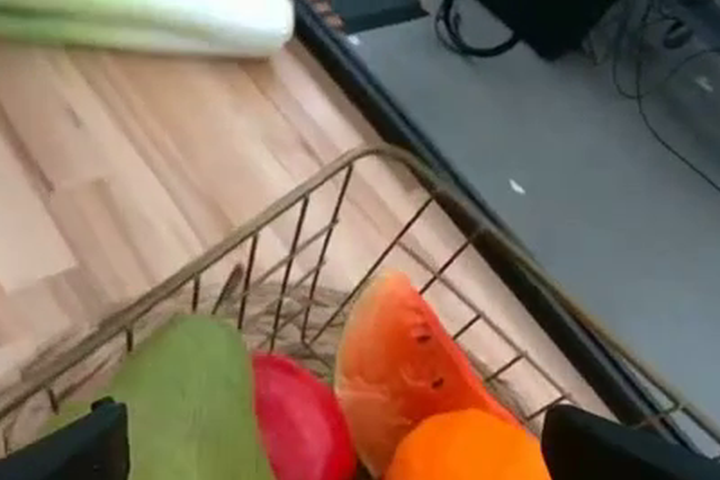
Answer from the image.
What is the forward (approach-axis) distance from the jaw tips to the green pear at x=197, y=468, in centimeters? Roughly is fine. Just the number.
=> 3
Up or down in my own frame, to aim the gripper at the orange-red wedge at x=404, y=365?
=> down
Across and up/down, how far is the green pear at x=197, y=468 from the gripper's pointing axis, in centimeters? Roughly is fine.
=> 4 left; 3 down
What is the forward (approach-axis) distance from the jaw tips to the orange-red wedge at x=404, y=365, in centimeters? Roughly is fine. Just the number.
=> 14
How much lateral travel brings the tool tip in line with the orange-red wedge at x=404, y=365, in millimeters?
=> 39 right
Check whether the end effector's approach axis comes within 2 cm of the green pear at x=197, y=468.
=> no
